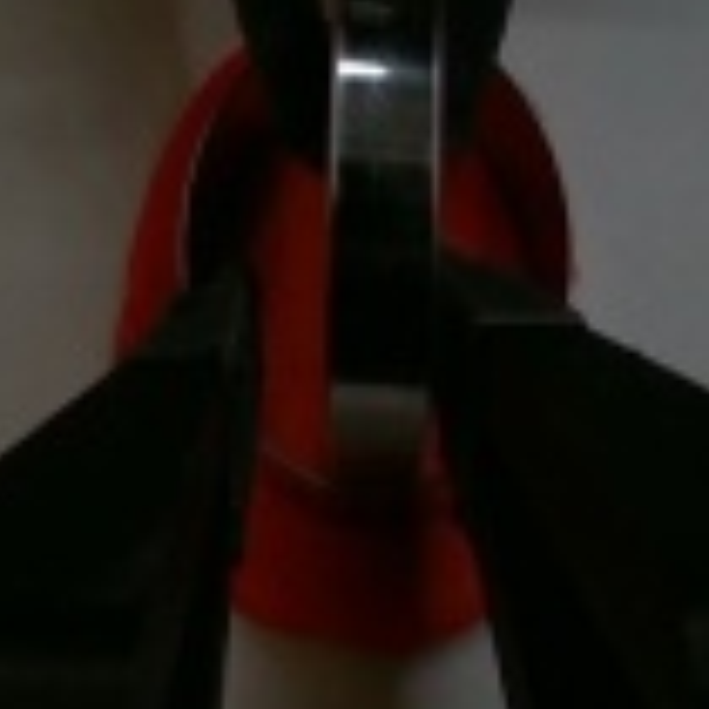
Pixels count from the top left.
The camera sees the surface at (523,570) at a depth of 5 in.
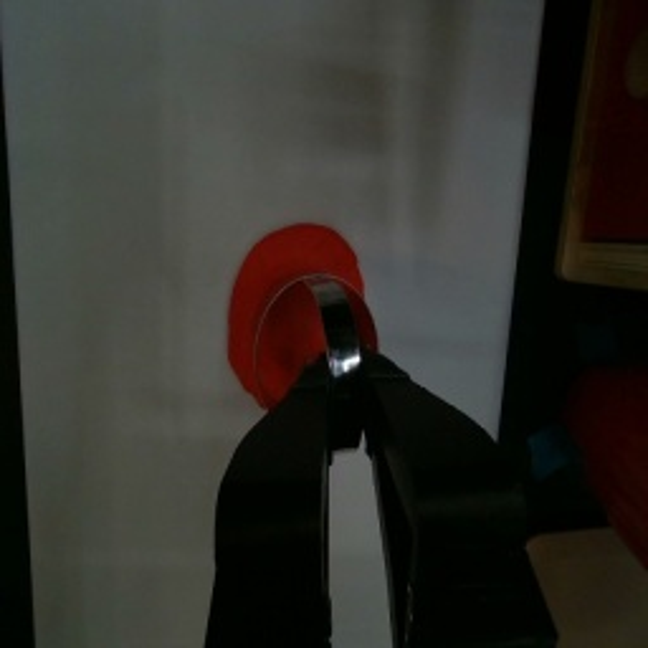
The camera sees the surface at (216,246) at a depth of 8 in.
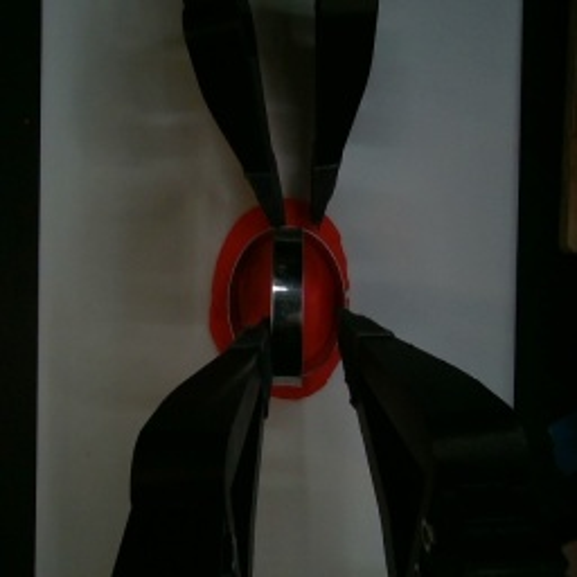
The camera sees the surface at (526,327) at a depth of 8 in.
